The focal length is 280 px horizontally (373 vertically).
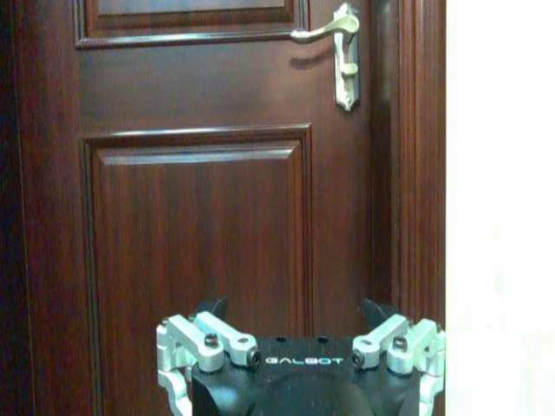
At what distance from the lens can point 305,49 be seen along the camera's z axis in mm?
532

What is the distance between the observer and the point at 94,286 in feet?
1.80

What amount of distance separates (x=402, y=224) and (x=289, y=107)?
0.26 meters

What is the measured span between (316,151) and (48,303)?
0.57m

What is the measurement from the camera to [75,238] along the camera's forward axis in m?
0.54

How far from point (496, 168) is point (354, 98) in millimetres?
242

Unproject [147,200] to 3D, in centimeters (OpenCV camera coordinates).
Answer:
(-26.2, -1.0, 54.3)

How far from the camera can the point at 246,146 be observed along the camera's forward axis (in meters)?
0.54

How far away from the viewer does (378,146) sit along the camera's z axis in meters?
0.50

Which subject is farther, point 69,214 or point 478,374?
point 69,214

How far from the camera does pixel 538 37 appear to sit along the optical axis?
436 mm

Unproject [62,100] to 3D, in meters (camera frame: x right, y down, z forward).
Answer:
(-0.421, -0.152, 0.535)

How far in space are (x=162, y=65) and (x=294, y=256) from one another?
0.37 metres

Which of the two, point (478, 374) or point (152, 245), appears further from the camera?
point (152, 245)

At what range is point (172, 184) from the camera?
0.54m

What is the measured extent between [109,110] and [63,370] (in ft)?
1.30

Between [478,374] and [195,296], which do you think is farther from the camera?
[195,296]

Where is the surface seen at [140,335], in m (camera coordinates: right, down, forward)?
(-0.282, 0.190, 0.554)

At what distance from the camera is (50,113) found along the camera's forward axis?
0.54 meters

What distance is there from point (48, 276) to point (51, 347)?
0.10m

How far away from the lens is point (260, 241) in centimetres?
54.6
